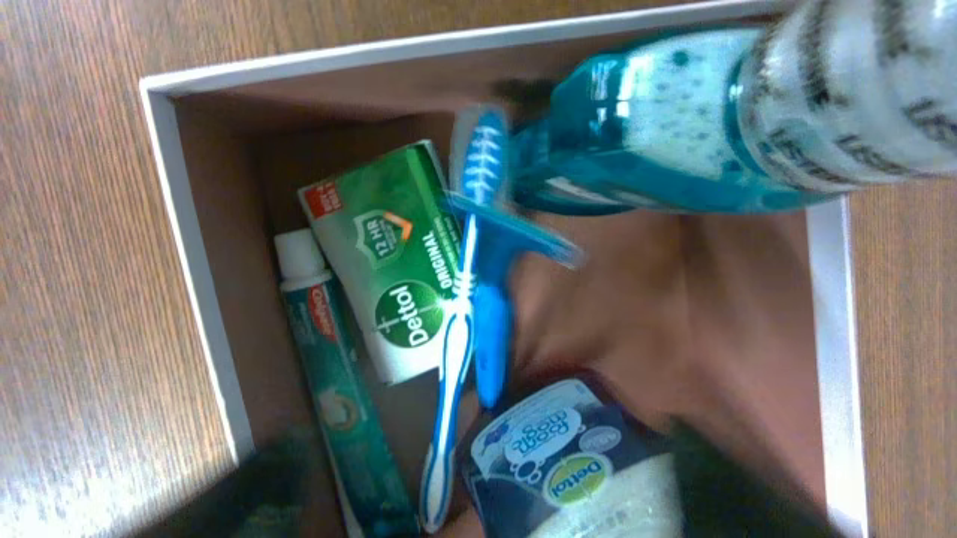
How far should I advance the hand so its fingertips are level with the toothbrush at [480, 133]? Reply in plain English. 105 millimeters.
Which way should you move, and how far in each direction, so you point directly at the toothbrush at [480, 133]? Reply in plain English. Move 2 millimeters to the right and 43 millimeters up to align with the toothbrush at [480, 133].
